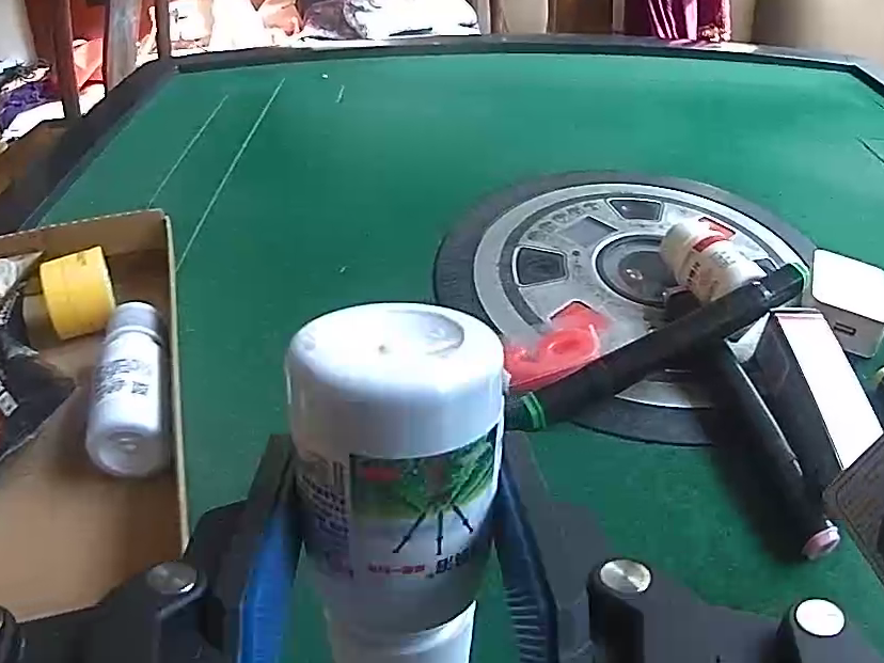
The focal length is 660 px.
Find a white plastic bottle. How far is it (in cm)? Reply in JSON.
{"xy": [394, 479], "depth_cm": 8.9}
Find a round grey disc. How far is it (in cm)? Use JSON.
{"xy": [562, 257], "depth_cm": 34.1}
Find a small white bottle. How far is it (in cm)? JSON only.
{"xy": [128, 405], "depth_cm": 22.1}
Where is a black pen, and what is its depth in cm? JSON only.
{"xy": [657, 347], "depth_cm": 25.3}
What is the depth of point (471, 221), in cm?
37.7
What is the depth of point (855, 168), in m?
0.42
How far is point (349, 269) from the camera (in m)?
0.35
